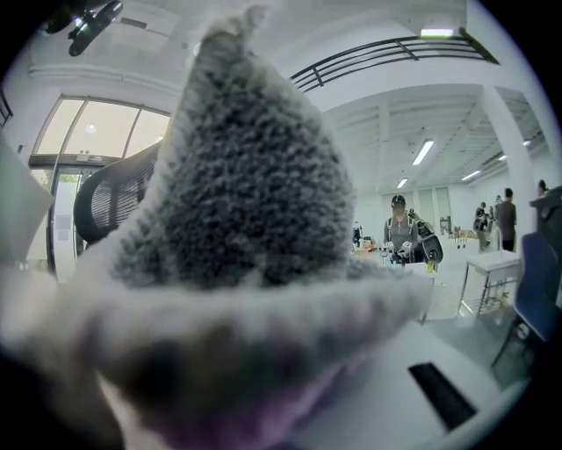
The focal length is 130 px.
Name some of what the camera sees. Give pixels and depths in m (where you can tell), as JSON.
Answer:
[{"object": "cloth", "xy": [250, 203], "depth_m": 0.069}, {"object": "chair", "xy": [110, 198]}]

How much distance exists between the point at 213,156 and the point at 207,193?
0.067 feet

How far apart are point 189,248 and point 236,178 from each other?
1.88 inches

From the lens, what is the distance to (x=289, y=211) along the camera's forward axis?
0.229 ft

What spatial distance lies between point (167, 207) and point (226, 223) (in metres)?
0.037

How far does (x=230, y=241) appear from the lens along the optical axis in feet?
0.225

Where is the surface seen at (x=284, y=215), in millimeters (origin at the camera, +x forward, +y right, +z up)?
(70, 3, 5)

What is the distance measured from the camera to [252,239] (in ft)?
0.235

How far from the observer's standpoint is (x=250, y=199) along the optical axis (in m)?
0.069

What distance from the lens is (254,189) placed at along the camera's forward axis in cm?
6.8

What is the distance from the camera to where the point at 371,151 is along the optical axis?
2.062 metres

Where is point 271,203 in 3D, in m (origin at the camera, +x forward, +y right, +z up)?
(0.069, -0.003, 0.011)

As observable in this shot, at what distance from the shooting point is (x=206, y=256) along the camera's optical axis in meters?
0.068

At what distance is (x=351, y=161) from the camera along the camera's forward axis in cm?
248.1

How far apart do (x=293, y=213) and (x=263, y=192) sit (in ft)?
0.063
